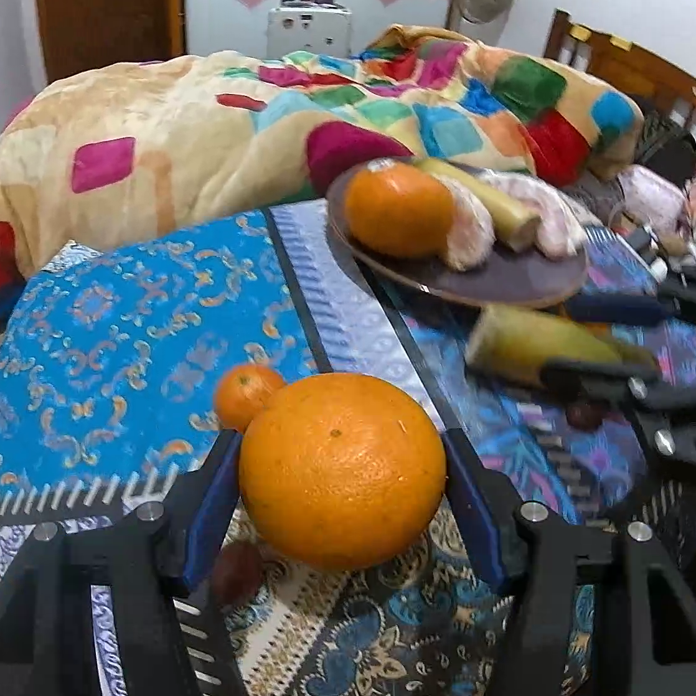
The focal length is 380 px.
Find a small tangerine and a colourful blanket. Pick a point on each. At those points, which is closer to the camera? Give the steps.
Small tangerine: pixel (246, 395), depth ≈ 15.1 cm
Colourful blanket: pixel (279, 118), depth ≈ 41.5 cm
Comparison: 15.1 < 41.5
Answer: small tangerine
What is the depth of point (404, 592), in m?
0.123
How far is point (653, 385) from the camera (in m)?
0.111
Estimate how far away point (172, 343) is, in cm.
19.5
